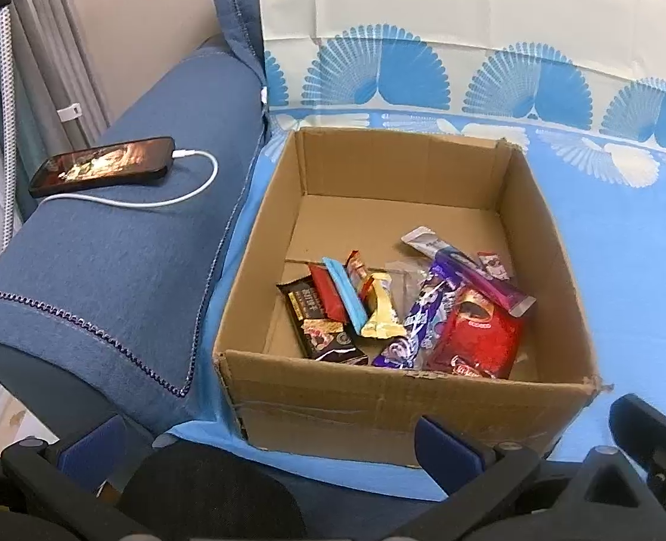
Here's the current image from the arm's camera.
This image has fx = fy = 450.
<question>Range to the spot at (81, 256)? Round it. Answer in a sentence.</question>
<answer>The distance from the camera to the spot at (81, 256) is 33 cm.</answer>
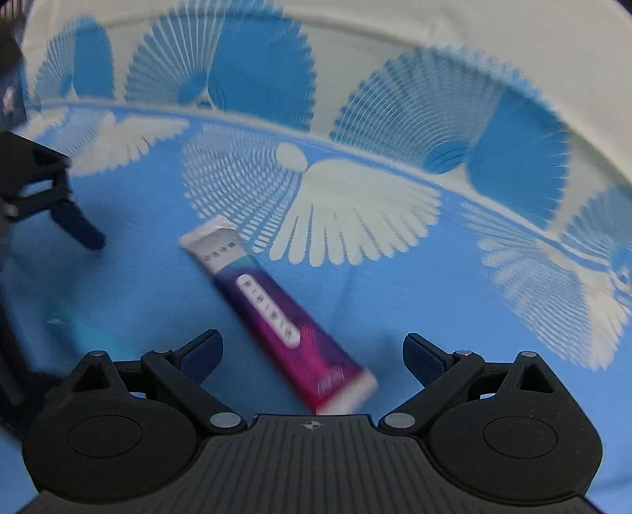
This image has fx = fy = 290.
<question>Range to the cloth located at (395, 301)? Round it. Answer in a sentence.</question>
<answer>The distance from the camera to the cloth located at (395, 301) is 19 cm.</answer>
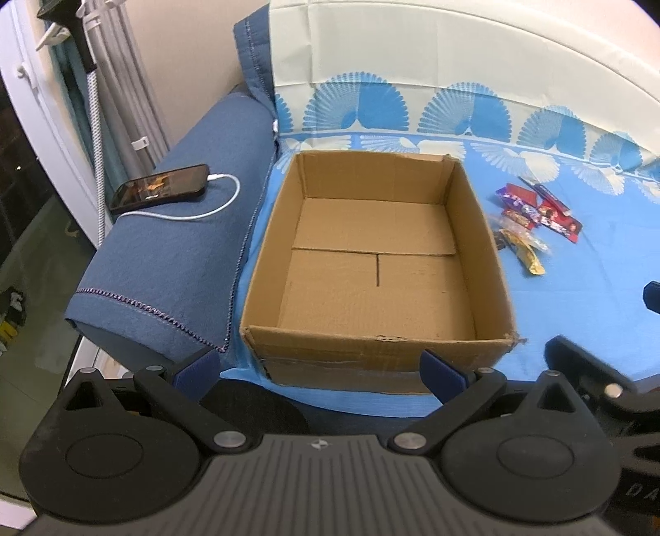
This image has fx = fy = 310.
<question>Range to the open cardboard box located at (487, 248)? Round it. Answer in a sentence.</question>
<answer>The distance from the camera to the open cardboard box located at (487, 248) is 33 cm.</answer>
